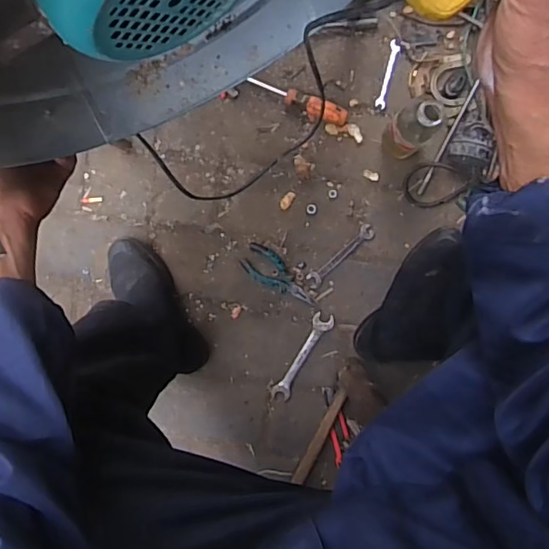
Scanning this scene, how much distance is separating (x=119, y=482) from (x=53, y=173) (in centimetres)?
30.3

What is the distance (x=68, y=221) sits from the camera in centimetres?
96.1

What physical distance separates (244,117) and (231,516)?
25.77 inches

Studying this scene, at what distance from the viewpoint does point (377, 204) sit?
2.999 ft

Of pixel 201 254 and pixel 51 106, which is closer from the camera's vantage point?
pixel 51 106

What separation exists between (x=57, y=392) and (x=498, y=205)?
35.1cm

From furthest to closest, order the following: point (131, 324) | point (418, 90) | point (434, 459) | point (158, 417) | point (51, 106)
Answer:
1. point (158, 417)
2. point (418, 90)
3. point (131, 324)
4. point (434, 459)
5. point (51, 106)

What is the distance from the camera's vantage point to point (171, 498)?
1.676 ft

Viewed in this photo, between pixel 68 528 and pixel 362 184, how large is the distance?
70.5cm

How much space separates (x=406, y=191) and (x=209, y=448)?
1.945 feet

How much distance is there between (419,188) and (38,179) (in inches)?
24.83

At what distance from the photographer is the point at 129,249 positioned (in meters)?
0.901

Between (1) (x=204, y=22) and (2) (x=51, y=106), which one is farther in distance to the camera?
(2) (x=51, y=106)

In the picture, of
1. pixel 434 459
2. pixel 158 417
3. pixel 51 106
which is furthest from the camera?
pixel 158 417

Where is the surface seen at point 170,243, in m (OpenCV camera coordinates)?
(-0.188, -0.056, 0.946)

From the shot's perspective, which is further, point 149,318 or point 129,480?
point 149,318

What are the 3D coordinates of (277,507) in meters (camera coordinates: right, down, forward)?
(0.003, 0.234, 0.525)

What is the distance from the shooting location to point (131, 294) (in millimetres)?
902

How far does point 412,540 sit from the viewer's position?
0.336m

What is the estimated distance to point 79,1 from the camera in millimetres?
272

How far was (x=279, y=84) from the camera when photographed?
0.910m

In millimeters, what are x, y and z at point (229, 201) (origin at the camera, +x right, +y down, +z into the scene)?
(-79, -130, 928)

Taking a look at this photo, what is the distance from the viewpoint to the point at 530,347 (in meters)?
0.383
